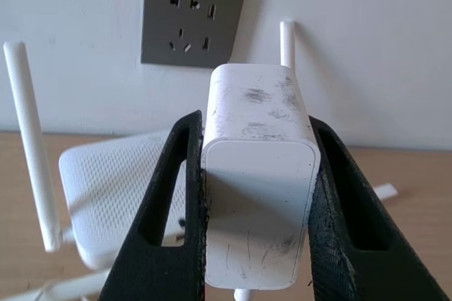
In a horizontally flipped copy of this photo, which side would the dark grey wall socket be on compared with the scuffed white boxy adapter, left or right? right
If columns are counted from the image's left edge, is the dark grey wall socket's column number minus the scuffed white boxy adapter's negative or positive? negative
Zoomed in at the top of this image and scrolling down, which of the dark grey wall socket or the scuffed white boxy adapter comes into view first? the dark grey wall socket
